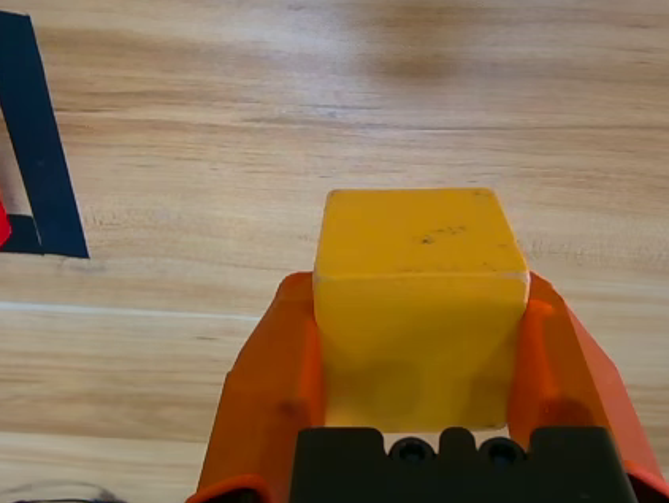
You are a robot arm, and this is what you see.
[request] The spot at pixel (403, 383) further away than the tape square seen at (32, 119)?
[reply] no
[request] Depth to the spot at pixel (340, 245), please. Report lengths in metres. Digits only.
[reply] 0.125
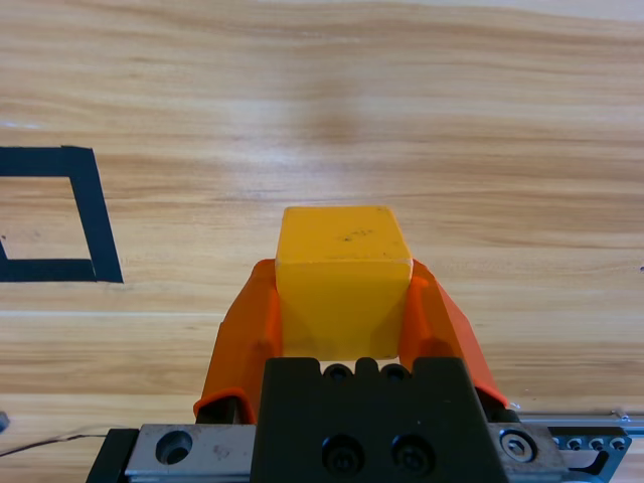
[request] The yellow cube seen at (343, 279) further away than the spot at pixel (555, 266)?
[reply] no
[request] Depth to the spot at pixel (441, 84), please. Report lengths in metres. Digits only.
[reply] 0.237
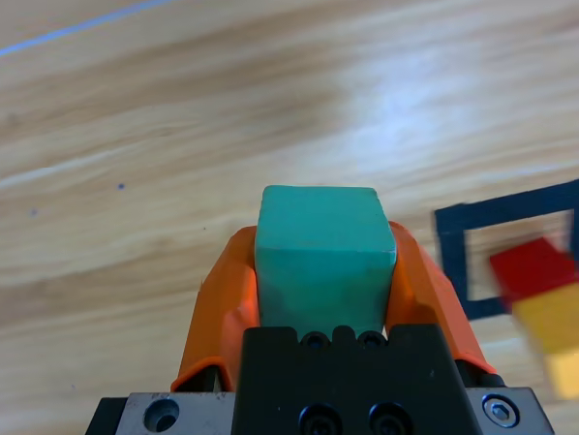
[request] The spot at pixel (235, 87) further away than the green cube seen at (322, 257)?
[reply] yes
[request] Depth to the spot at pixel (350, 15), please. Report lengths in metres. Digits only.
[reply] 0.188
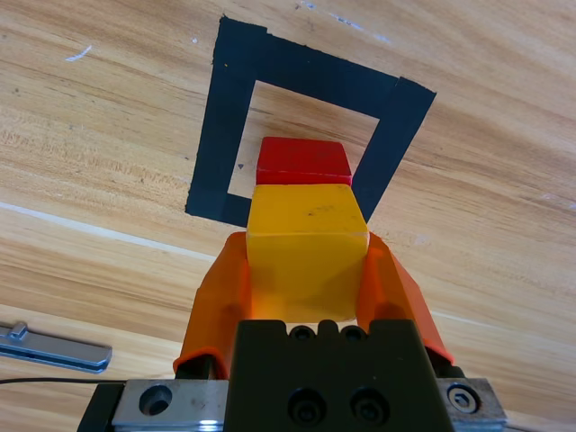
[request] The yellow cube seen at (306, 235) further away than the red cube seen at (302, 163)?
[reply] no
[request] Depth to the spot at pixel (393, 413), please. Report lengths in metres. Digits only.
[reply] 0.063
